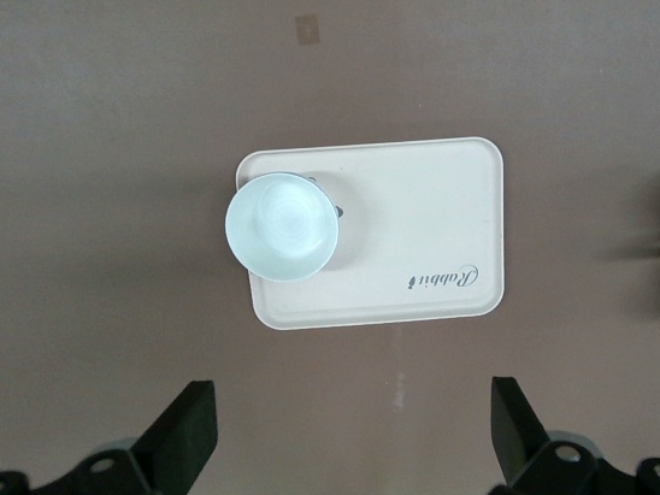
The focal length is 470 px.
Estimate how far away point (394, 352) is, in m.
0.595
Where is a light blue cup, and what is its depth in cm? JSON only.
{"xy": [281, 214], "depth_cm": 53.0}
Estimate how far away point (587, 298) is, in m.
0.588
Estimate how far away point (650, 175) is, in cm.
55.6
